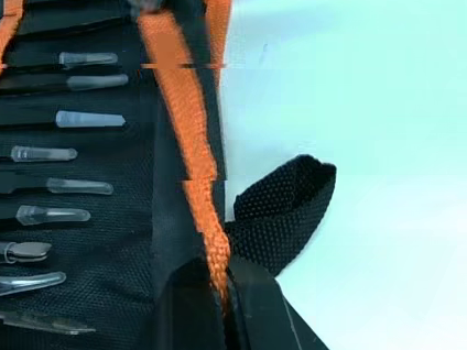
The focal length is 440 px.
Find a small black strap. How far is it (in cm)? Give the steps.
Position in the image: (285, 211)
Edges: (247, 188), (316, 228)
Apparent size = sqrt((316 - 247)**2 + (228 - 188)**2) = 80 px
Actual size ~ 2.2 cm
Depth = focal length * actual size / apparent size = 440 * 2.2 / 80 = 12.1 cm
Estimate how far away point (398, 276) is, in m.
0.108
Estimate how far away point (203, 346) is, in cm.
6.4
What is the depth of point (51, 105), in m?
0.164
